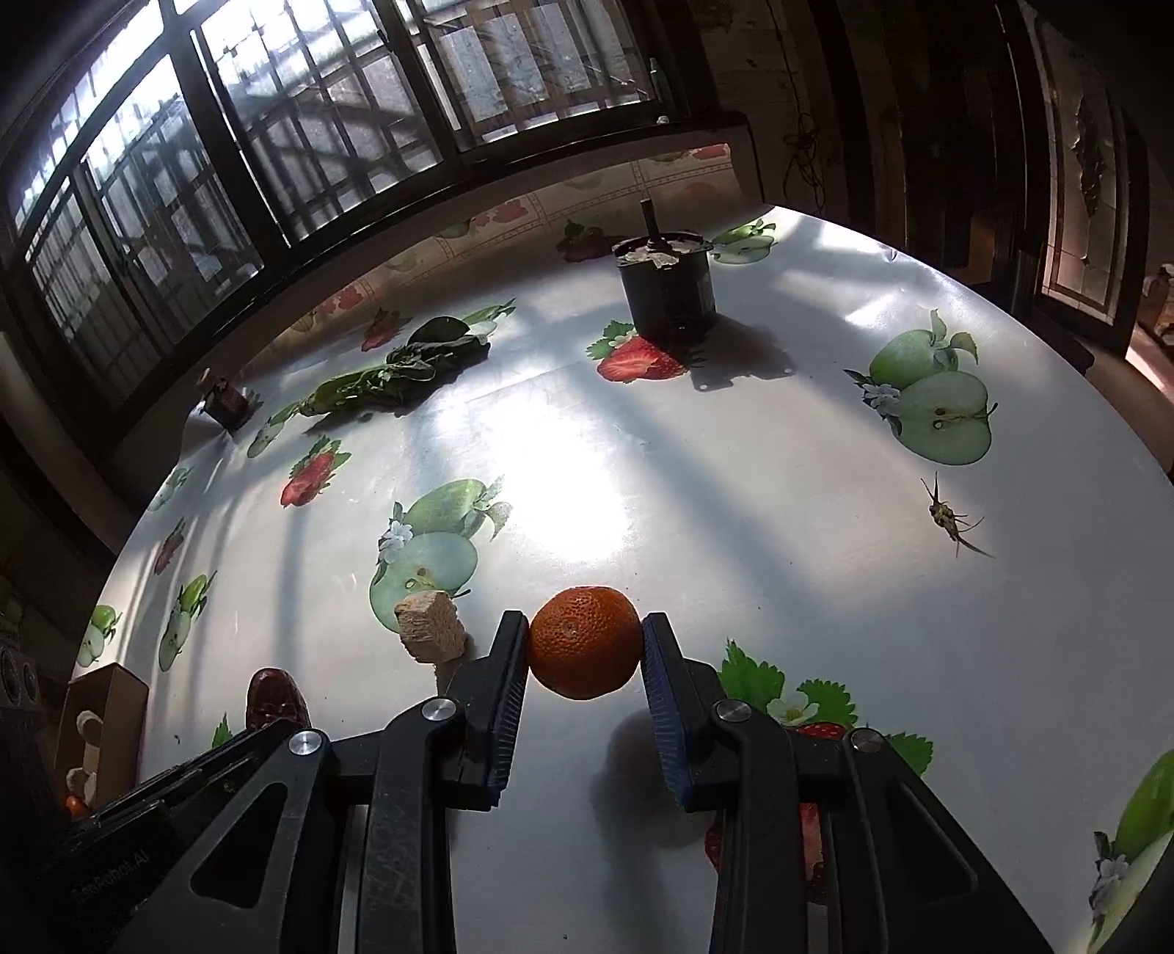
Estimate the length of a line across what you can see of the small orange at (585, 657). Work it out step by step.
Physical size: about 3.0 cm
Opposite edges: (585, 586), (585, 699)
Size in the image = 699 - 586 = 113 px
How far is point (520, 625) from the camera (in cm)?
11.0
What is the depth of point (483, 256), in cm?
46.6
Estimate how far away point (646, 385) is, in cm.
24.5
